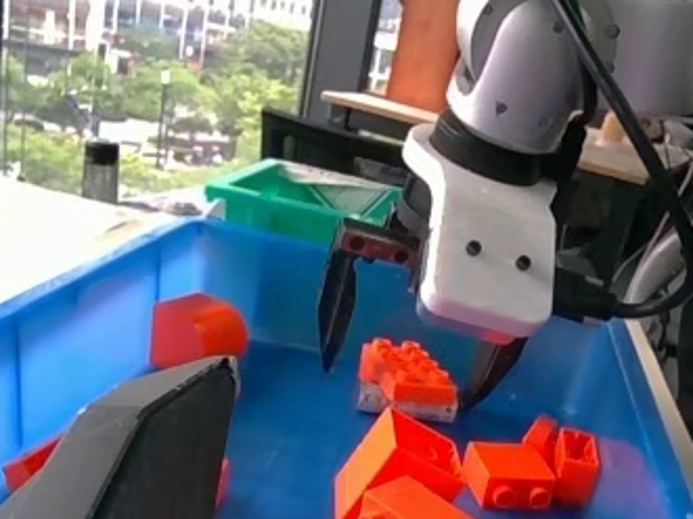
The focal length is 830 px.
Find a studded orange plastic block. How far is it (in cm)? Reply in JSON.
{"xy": [396, 448], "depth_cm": 27.2}
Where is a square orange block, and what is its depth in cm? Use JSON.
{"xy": [509, 478], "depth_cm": 33.2}
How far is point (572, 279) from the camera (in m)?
0.322
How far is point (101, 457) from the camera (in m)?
0.072
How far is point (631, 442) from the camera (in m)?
0.312
